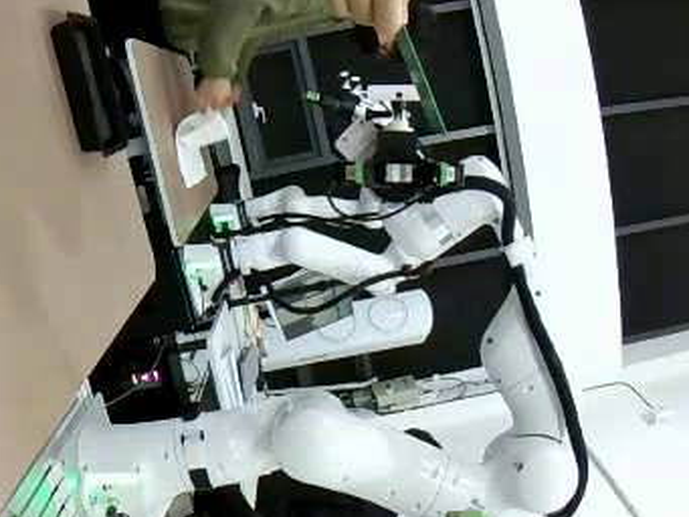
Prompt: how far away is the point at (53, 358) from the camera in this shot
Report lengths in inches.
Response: It's 24.9 inches away.

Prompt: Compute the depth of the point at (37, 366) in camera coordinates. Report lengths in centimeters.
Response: The depth is 58.8 centimeters.

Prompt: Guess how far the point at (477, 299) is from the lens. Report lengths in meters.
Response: The point at (477, 299) sits about 5.208 meters away.

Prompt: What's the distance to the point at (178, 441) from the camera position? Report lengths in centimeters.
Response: The camera is 97.9 centimeters from the point at (178, 441).

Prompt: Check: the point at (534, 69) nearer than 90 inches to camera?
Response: no

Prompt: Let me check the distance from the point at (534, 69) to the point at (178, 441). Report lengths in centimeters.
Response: 414.3 centimeters

